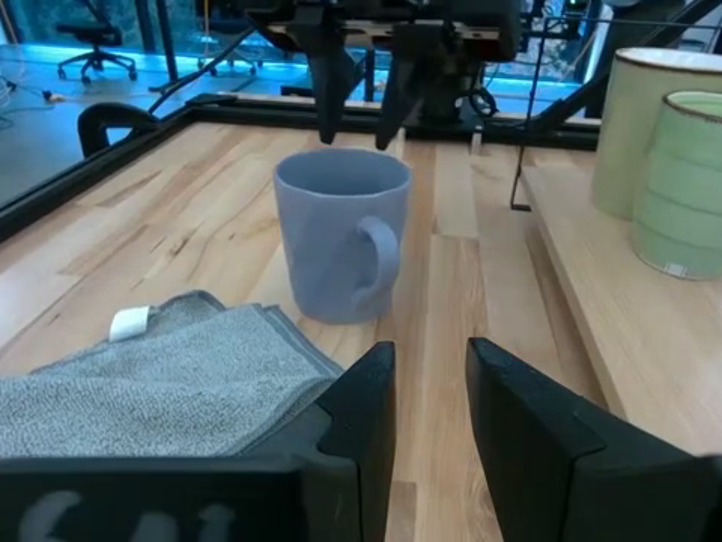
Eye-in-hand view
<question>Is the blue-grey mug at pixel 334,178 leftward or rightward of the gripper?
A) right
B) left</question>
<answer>B) left</answer>
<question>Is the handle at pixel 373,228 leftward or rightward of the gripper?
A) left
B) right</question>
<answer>A) left</answer>
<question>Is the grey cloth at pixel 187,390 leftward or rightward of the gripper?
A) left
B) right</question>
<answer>A) left</answer>
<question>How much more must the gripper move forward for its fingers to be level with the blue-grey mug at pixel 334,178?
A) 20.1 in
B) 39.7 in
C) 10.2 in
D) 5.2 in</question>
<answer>C) 10.2 in</answer>
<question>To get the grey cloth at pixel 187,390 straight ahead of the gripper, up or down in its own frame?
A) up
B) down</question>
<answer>B) down</answer>
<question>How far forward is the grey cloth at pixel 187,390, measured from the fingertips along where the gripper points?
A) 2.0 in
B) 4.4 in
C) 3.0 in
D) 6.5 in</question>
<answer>B) 4.4 in</answer>
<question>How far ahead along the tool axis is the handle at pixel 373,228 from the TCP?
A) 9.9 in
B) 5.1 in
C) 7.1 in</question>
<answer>C) 7.1 in</answer>
